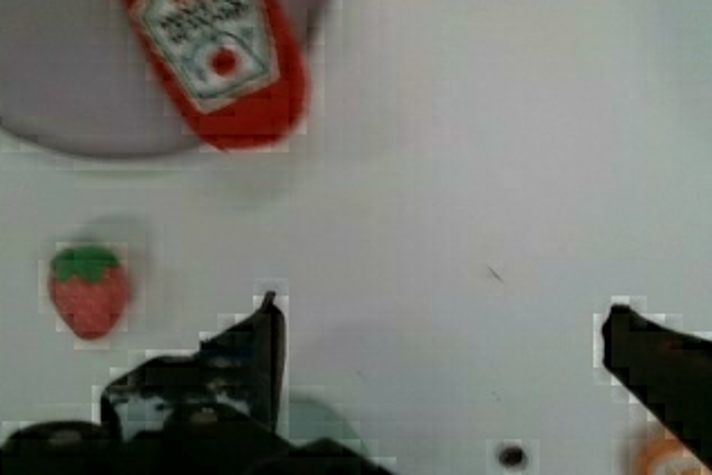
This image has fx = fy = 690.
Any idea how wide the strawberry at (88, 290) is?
approximately 4.2 cm
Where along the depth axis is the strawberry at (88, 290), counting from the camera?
approximately 37.2 cm
